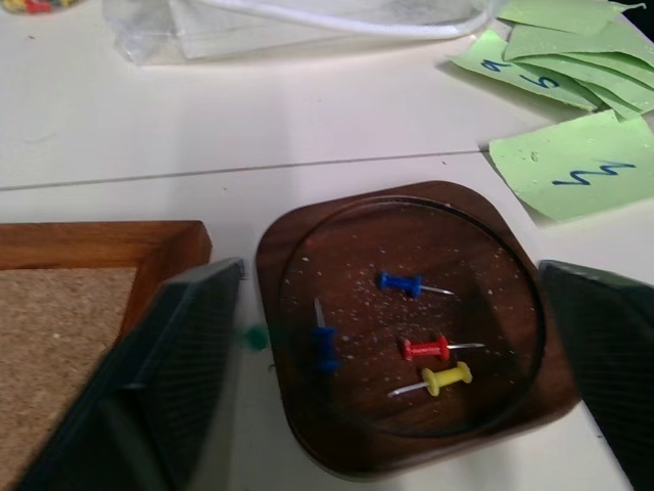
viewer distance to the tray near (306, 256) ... 5.4 in
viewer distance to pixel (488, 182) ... 6.8 in
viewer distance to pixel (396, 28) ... 9.3 in
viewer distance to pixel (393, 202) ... 6.0 in
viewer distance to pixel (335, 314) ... 5.0 in
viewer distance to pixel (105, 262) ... 5.3 in
